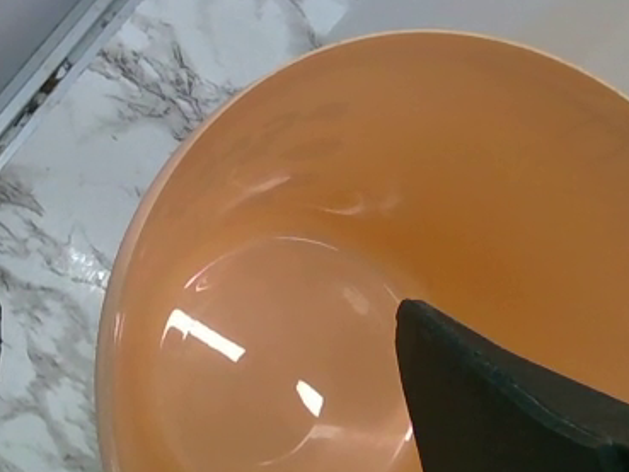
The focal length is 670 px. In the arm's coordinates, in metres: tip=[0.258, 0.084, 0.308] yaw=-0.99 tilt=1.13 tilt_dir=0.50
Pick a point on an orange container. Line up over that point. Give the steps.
Orange container: at (457, 171)
Where the gripper would land: (144, 371)
Offset right in the image ~ 0.133 m
Offset up in the image ~ 0.082 m
Image right, in the arm's axes = (cos(yaw), sin(yaw)) = (cos(-0.99), sin(-0.99)) = (0.549, -0.836)
Image up, in the arm's axes = (-sin(yaw), cos(yaw)) = (0.836, 0.549)
Move = offset right * image right + offset up * image up = 0.133 * (0.549, -0.836) + 0.082 * (0.836, 0.549) = (0.142, -0.066) m
New position = tip + move = (0.258, 0.084) + (0.142, -0.066) = (0.400, 0.018) m
Distance to move = sqrt(0.142**2 + (-0.066)**2) = 0.157 m
Lined up before moving (within 0.02 m)? 0.157 >= 0.02, so no
